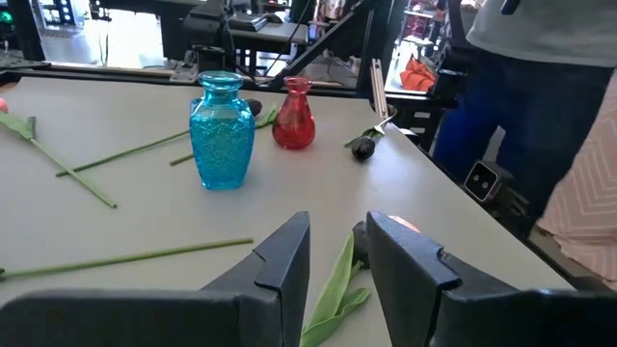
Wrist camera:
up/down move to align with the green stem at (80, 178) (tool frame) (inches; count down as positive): 2.6
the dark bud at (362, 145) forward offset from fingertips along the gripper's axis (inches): 14.6
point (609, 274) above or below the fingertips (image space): below
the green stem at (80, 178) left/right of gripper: left
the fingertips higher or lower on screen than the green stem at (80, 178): lower
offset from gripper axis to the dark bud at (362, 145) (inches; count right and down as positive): (2.7, 2.5)
